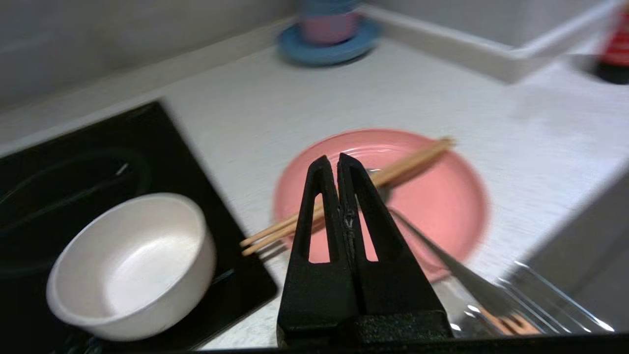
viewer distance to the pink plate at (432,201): 296 millimeters
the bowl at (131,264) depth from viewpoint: 293 millimeters
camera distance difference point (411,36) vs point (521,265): 304 millimeters
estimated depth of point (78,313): 227 millimeters
